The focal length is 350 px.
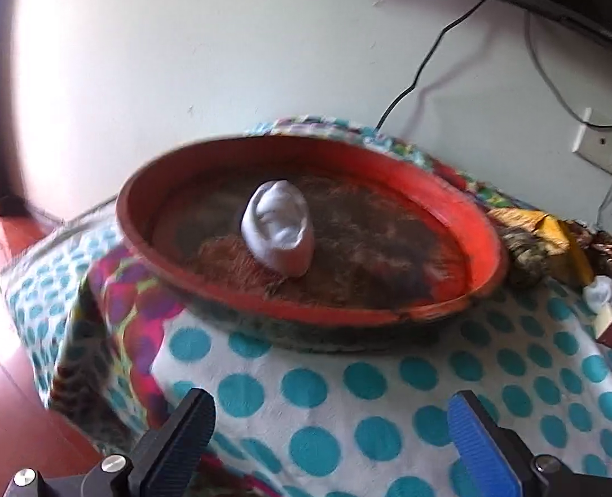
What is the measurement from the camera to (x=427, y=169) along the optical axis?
1.549ft

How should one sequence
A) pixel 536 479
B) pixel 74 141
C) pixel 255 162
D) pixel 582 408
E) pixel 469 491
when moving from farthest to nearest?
pixel 74 141
pixel 255 162
pixel 582 408
pixel 469 491
pixel 536 479

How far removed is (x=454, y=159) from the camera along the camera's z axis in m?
0.531

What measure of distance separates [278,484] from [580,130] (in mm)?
606

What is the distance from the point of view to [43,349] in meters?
0.334

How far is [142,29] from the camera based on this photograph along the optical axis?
65.3 centimetres

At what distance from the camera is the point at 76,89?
0.838 metres

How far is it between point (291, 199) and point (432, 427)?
170 mm

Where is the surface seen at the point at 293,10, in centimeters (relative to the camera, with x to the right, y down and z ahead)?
(-3.0, -43.3, 52.0)

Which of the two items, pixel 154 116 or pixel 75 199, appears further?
pixel 75 199

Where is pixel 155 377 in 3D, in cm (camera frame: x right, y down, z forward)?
(-8.6, 6.9, 17.1)

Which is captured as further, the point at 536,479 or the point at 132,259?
the point at 132,259

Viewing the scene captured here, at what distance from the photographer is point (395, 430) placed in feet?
0.489

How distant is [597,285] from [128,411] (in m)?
0.476

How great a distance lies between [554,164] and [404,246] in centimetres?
37.8

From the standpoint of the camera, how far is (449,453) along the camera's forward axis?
139mm

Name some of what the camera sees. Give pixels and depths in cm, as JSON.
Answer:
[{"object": "red round tray", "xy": [477, 230], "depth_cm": 29.7}, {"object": "rolled grey-white sock", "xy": [278, 229], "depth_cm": 22.6}]

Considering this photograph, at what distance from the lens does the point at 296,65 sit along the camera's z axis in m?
0.570
